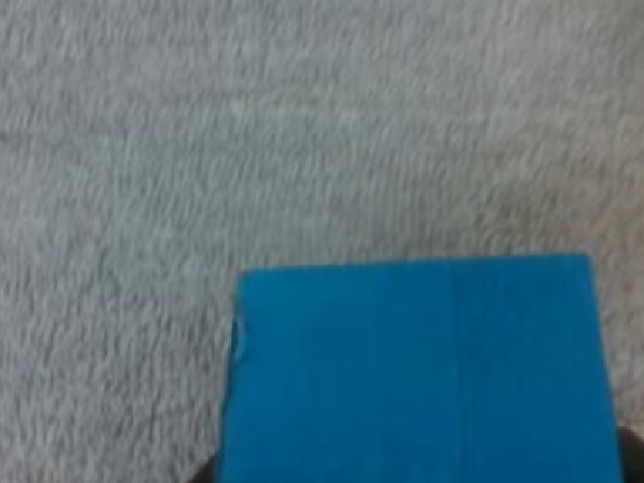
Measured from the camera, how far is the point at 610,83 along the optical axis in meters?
0.212

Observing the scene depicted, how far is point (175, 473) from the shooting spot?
191 mm

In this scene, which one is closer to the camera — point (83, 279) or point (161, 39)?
point (83, 279)

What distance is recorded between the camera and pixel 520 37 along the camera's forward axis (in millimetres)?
220

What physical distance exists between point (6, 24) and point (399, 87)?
10.9 cm

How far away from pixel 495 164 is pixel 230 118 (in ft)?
0.223

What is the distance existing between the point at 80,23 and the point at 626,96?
0.144 meters

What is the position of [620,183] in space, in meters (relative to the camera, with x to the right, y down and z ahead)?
(0.070, -0.014, 0.202)

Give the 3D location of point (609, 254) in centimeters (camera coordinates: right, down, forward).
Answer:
(6.6, 0.3, 19.5)

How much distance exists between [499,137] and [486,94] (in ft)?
0.041

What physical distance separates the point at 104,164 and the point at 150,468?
0.077 m

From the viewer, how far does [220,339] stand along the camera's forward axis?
20.1cm

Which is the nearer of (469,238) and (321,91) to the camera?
(469,238)

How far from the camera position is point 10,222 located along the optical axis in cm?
22.0

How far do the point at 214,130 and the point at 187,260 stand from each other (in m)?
0.035

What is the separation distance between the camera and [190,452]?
19.2cm

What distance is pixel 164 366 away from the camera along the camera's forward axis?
0.200 metres

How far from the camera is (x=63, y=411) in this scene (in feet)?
0.655

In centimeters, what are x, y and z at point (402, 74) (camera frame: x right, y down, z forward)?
(2.1, -4.3, 22.1)

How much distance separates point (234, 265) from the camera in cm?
20.7
